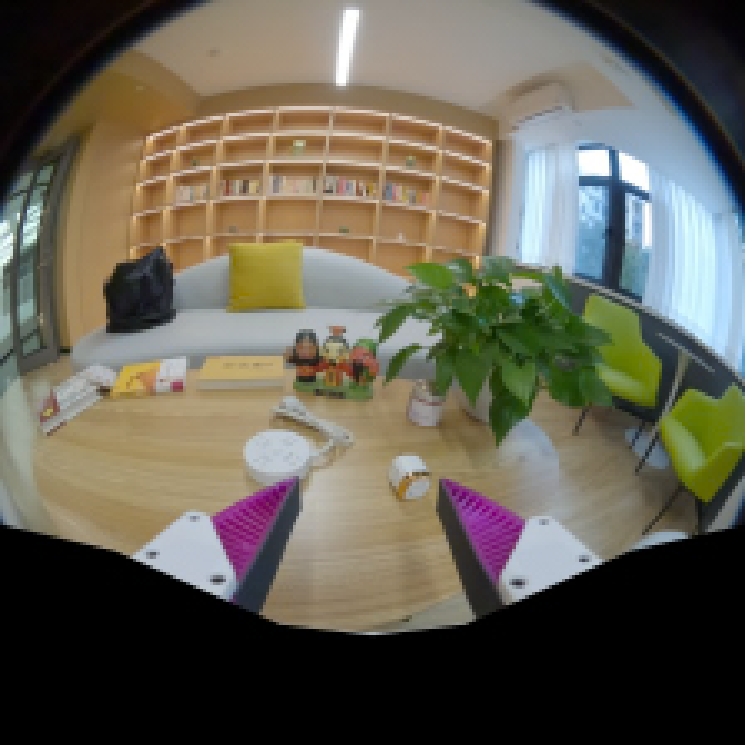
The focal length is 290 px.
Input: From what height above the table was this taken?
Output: Roughly 31.6 cm
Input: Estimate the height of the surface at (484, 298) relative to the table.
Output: Roughly 25.6 cm
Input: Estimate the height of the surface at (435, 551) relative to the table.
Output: Roughly 0.0 cm
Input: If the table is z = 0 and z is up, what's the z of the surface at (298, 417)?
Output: Roughly 1.9 cm
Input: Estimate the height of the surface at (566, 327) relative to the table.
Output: Roughly 25.0 cm
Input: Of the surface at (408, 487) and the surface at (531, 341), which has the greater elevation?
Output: The surface at (531, 341)
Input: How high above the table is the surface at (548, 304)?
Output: Roughly 27.6 cm
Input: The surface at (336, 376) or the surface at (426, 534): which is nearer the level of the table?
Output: The surface at (426, 534)
